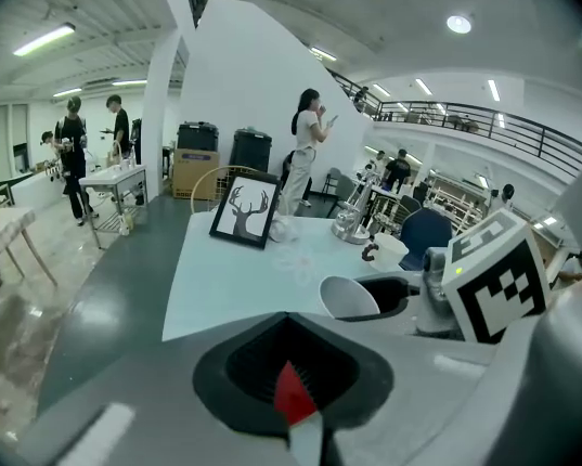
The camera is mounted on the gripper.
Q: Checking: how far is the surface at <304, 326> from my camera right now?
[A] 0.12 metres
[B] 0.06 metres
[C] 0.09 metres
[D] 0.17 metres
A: [C]
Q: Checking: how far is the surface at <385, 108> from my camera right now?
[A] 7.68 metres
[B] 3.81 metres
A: [B]
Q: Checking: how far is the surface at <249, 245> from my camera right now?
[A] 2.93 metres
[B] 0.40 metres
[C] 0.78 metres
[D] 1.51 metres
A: [B]
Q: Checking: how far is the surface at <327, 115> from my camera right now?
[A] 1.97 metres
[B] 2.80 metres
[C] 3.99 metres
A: [B]
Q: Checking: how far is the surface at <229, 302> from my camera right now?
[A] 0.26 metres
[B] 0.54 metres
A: [A]
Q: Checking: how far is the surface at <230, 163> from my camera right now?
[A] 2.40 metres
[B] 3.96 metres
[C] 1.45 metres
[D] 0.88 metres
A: [A]
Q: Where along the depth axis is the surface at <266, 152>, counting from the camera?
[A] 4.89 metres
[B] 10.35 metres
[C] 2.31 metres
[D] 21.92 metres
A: [C]
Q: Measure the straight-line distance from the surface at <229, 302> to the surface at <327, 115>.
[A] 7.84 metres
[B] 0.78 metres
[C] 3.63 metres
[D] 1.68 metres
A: [C]
